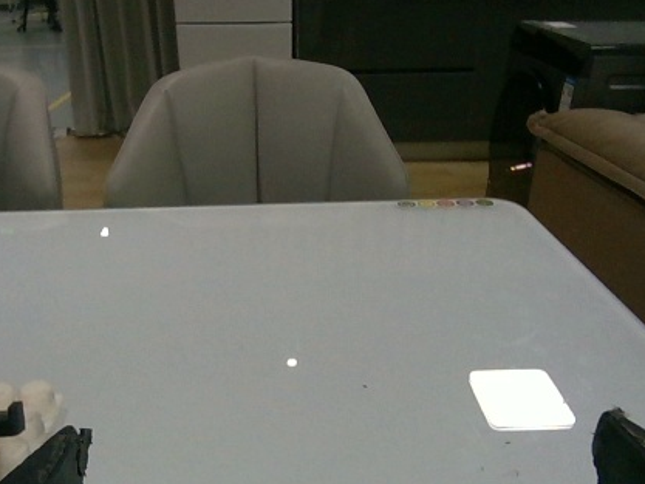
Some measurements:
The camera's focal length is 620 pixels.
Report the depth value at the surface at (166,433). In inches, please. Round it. 18 inches
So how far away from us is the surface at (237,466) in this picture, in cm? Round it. 43 centimeters
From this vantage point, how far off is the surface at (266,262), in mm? 736 millimeters
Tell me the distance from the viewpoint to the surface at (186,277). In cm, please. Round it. 69 centimeters
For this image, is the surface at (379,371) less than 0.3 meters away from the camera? No
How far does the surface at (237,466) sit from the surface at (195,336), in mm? 180 millimeters
